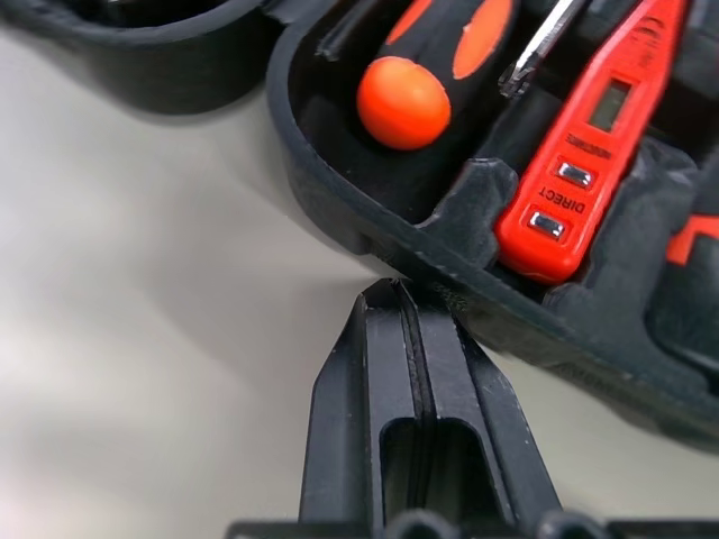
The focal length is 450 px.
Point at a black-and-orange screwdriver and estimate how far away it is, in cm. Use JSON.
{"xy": [433, 62], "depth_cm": 10.5}
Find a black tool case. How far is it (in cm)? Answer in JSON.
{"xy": [198, 53], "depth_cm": 9.6}
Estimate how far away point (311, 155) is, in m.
0.084
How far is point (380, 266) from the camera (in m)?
0.110
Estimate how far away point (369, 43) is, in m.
0.109
